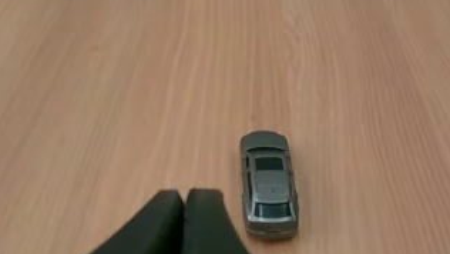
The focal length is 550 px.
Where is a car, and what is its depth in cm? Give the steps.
Pixel: (269, 191)
Edge pixels: (243, 186), (294, 184)
Span in the image = √((294 − 243)² + (186 − 184)²) = 51 px
Real span ≈ 2.5 cm
Distance from the camera = focal length × real span ÷ span in the image = 550 × 2.5 ÷ 51 = 27.0 cm
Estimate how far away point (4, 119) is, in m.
0.34
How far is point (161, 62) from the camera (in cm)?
38.7
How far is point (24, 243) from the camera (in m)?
0.27
